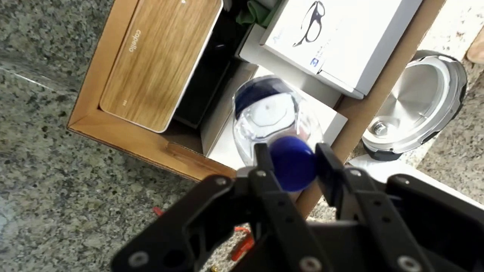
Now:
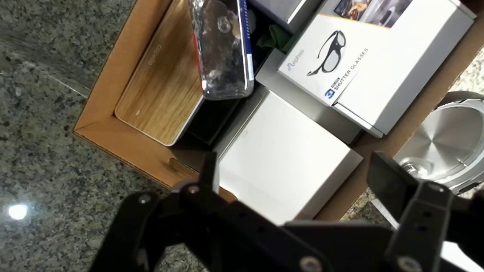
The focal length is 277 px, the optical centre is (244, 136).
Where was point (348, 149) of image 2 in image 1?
[335, 113]
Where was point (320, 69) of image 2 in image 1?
[304, 40]
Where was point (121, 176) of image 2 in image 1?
[112, 171]
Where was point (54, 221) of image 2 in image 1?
[45, 228]
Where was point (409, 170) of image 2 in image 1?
[380, 128]
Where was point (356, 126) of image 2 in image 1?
[337, 91]
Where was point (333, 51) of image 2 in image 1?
[314, 21]
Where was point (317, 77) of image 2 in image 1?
[301, 47]
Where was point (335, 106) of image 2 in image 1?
[320, 74]
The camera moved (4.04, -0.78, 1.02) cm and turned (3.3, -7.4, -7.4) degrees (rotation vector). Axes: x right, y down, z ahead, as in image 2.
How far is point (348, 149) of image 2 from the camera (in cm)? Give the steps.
Match in image 1: (335, 113)
Lens distortion: small
Without the rotation = (335, 113) rotated by (-3.3, 7.4, 7.4) degrees = (378, 143)
Parallax in x = 378 − 348 = 30 px
Pixels from centre = 378 − 244 = 134 px
Depth = (focal length × move right − pixels from centre × move ahead) ÷ parallax = (277 × 4.04 − 134 × 1.02) ÷ 30 = (1119.08 − 136.68) ÷ 30 = 982.4 ÷ 30 = 32.7 cm
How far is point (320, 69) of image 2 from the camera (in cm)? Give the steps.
Match in image 1: (304, 40)
Lens distortion: small
Without the rotation = (304, 40) rotated by (-3.3, 7.4, 7.4) degrees = (353, 65)
Parallax in x = 353 − 320 = 33 px
Pixels from centre = 353 − 244 = 109 px
Depth = (focal length × move right − pixels from centre × move ahead) ÷ parallax = (277 × 4.04 − 109 × 1.02) ÷ 33 = (1119.08 − 111.18) ÷ 33 = 1007.9 ÷ 33 = 30.5 cm
